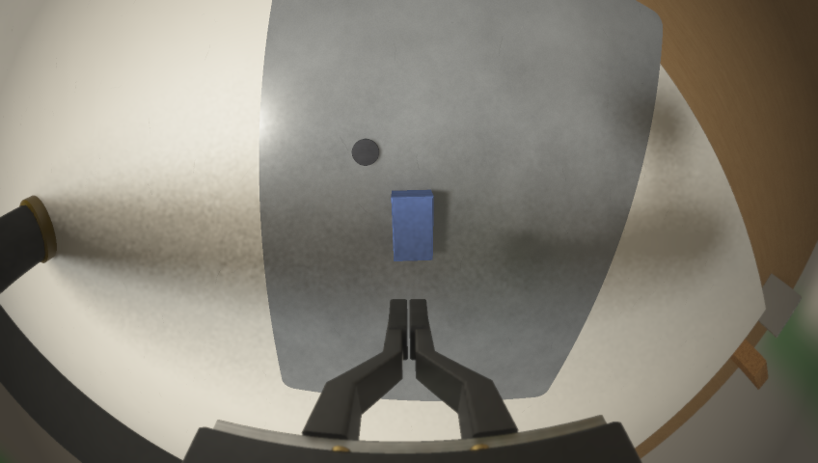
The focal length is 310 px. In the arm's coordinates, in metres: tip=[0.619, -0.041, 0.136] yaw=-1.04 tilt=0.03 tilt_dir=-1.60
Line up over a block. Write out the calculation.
Block: at (412, 225)
Spot straight below the gripper: (403, 235)
Error right in the image ≈ 0.006 m
Error up in the image ≈ 0.008 m
Image right, in the arm's axes = (cos(yaw), sin(yaw)) = (cos(-1.04), sin(-1.04)) = (0.506, -0.862)
Image up, in the arm's axes = (-sin(yaw), cos(yaw)) = (0.862, 0.506)
Move = error right × image right + error up × image up = 0.006 × (0.506, -0.862) + 0.008 × (0.862, 0.506) = (0.010, -0.001) m
New position = tip + move = (0.619, -0.041) + (0.010, -0.001) = (0.629, -0.042) m
Distance to move = √(0.010² + (-0.001)²) = 0.010 m
Lined up before the move (within 0.02 m)? 0.010 < 0.02, so yes
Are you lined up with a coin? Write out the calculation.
Coin: at (365, 151)
Spot straight below the gripper: (403, 235)
Error right in the image ≈ -0.025 m
Error up in the image ≈ 0.055 m
Image right, in the arm's axes = (cos(yaw), sin(yaw)) = (cos(-1.04), sin(-1.04)) = (0.506, -0.862)
Image up, in the arm's axes = (-sin(yaw), cos(yaw)) = (0.862, 0.506)
Move = error right × image right + error up × image up = -0.025 × (0.506, -0.862) + 0.055 × (0.862, 0.506) = (0.035, 0.049) m
New position = tip + move = (0.619, -0.041) + (0.035, 0.049) = (0.654, 0.008) m
Distance to move = √(0.035² + 0.049²) = 0.060 m
Lined up (within 0.02 m)? 0.060 ≥ 0.02, so no
